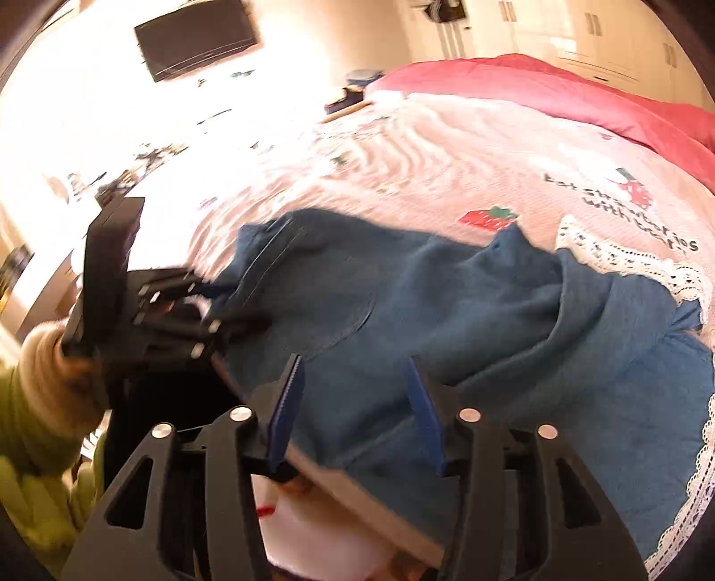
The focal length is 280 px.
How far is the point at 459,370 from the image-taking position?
0.129 m

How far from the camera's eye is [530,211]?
0.241m

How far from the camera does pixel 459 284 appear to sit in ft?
0.571

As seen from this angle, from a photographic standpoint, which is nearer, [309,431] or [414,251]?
[309,431]

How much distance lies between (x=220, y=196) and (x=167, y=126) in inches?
48.87

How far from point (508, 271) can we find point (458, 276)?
0.036 m

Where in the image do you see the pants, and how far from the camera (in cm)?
[447, 313], 16.2 cm

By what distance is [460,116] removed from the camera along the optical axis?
0.485 metres

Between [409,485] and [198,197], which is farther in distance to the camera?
[198,197]

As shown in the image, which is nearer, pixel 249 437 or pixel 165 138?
pixel 249 437

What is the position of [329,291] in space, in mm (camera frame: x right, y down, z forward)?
(-19, -3, 205)

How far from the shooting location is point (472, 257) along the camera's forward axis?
0.189 meters

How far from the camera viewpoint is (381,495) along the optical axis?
12.1 cm

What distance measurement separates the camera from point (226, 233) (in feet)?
1.221

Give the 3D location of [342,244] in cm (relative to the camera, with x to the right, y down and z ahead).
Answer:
(-1.1, -4.4, 24.0)

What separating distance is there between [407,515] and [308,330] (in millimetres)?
138

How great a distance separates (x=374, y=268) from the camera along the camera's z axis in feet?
0.710

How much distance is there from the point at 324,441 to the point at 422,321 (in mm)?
94

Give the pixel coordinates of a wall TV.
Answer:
(196,35)
